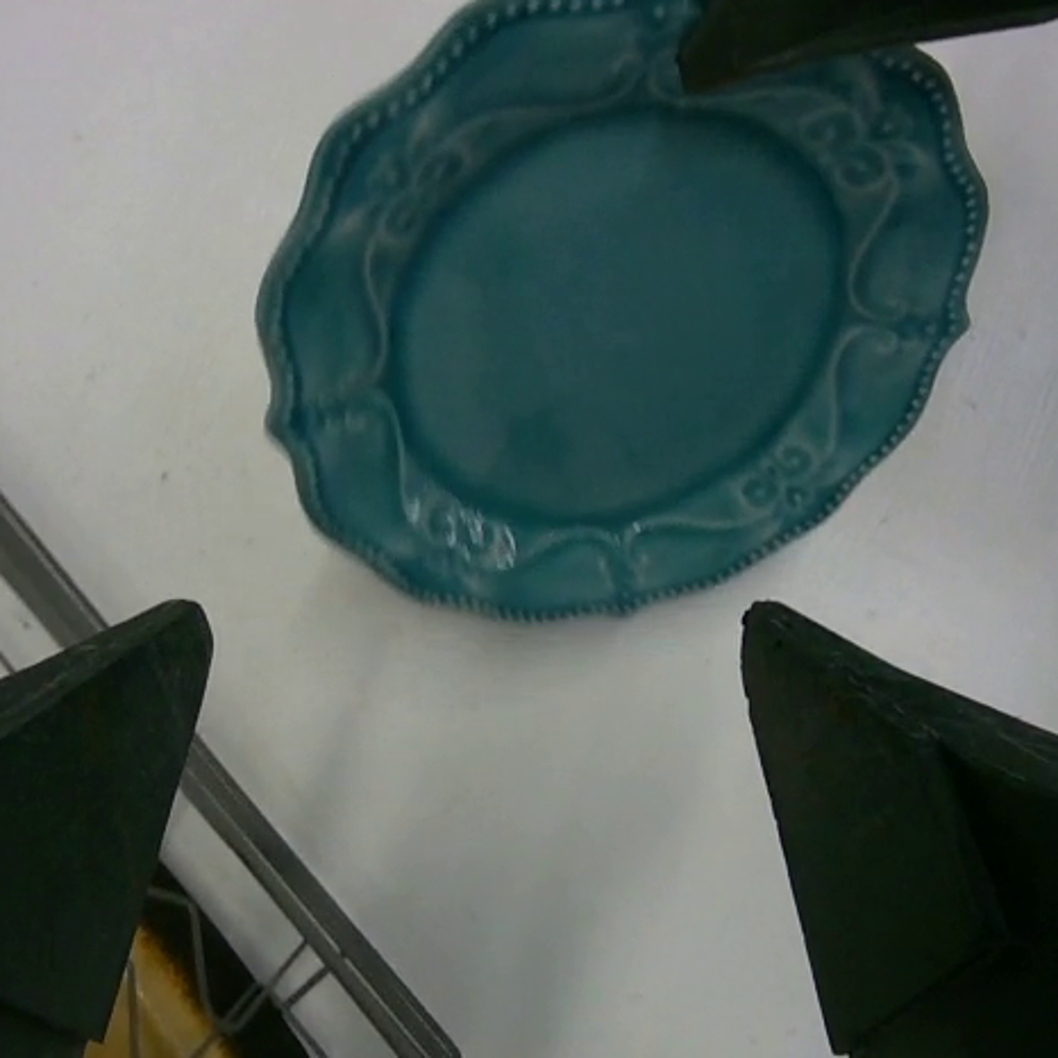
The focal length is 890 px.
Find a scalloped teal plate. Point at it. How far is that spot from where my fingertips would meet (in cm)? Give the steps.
Where the fingertips would meet: pixel (467, 622), depth: about 14.9 cm
Scalloped teal plate: pixel (600, 325), depth: about 23.0 cm
Forward = object depth - fingertip depth = 23.0 - 14.9 = 8.1 cm
Right of the fingertips: about 3.1 cm
Down from the fingertips: about -6.8 cm
Distance = sqrt(forward^2 + right^2 + down^2) = sqrt(8.1^2 + 3.1^2 + (-6.8)^2) = 11.0 cm
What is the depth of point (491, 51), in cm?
18.5
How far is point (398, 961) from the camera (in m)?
0.37
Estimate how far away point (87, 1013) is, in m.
0.11
